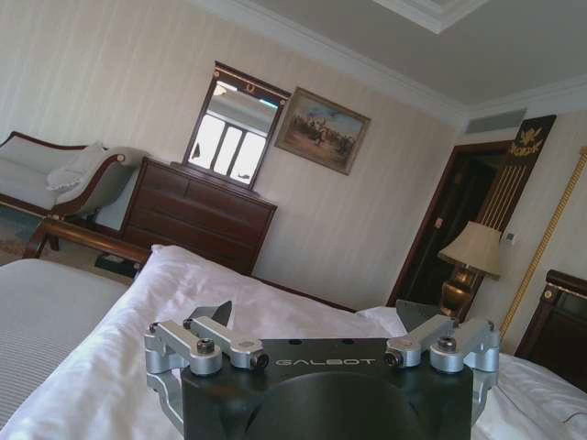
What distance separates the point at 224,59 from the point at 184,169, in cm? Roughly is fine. Between the point at 224,59 and the point at 184,169, the distance is 108 centimeters.
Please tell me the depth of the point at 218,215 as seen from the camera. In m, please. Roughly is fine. From the viewpoint of this photo, the point at 218,215 is 3.00 meters away.
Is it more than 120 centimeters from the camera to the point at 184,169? yes
